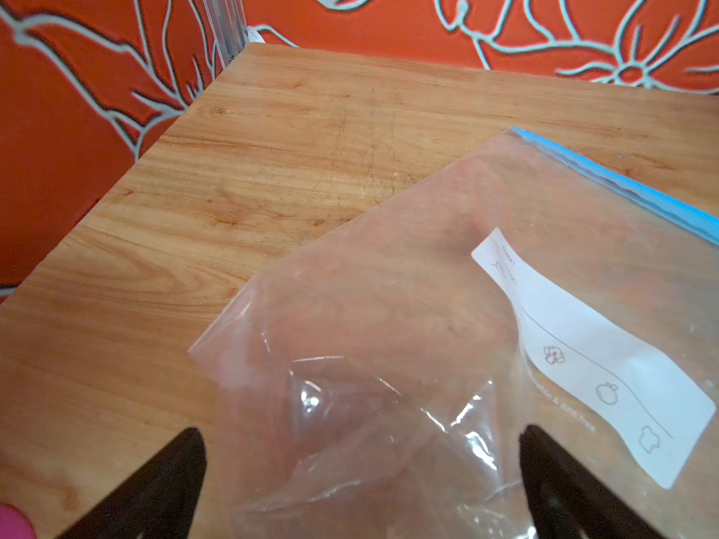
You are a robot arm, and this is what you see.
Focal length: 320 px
The camera's distance to the spot at <41, 131> is greater than its distance to the spot at <504, 400> by 79 mm.
In this image, the depth of the spot at <507, 433> is roughly 168 mm.
Of the spot at <127, 428> and the spot at <682, 211>, the more distant from the viewpoint is the spot at <682, 211>.
The image puts the spot at <478, 149> at a depth of 297 mm.
The real-world distance between the spot at <682, 211> and the spot at <127, 428> is approximately 392 mm.
The estimated depth of the spot at <192, 176> from the camera is 275 mm.
